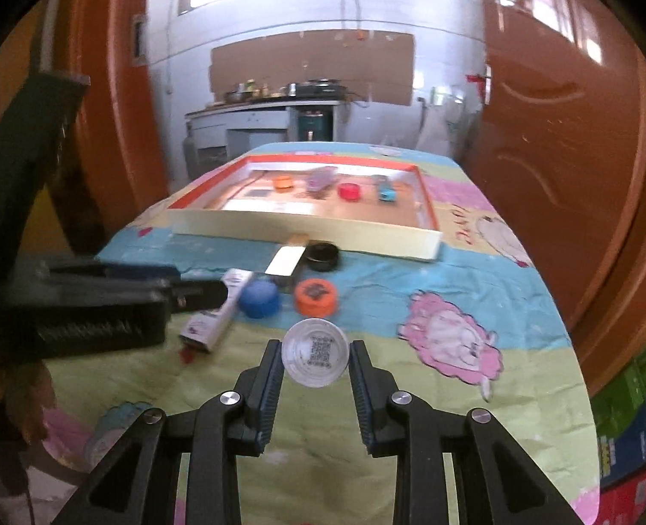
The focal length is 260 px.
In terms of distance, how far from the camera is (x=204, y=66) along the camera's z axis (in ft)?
5.972

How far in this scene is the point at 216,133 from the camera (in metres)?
1.730

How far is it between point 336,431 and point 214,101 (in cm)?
270.7

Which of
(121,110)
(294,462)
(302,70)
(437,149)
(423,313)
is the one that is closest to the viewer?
(294,462)

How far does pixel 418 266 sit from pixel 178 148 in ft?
9.695

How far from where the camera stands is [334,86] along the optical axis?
4.698ft

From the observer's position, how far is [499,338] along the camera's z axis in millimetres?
160

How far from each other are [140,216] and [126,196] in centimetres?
4.0

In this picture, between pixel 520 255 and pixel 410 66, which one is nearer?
pixel 520 255

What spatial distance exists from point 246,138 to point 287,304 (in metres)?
2.142

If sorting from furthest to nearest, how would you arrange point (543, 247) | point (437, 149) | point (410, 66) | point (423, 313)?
point (410, 66)
point (437, 149)
point (543, 247)
point (423, 313)

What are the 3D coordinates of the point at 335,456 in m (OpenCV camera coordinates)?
(0.007, 0.095, 0.105)

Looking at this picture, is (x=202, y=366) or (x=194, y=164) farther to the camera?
(x=194, y=164)

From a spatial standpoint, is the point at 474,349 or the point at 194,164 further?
the point at 194,164

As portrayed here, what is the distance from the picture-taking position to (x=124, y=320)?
0.218 feet

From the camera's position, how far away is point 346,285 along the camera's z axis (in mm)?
207

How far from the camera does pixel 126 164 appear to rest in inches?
11.50

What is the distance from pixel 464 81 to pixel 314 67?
4.000 feet

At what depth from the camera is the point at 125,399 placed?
0.391 feet

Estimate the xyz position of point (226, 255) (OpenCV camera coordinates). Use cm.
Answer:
(-9.3, -0.7, 24.5)

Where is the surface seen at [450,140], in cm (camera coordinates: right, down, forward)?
(71.7, -70.1, 125.6)

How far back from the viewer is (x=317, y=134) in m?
1.712

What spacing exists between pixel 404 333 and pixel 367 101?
211.9cm
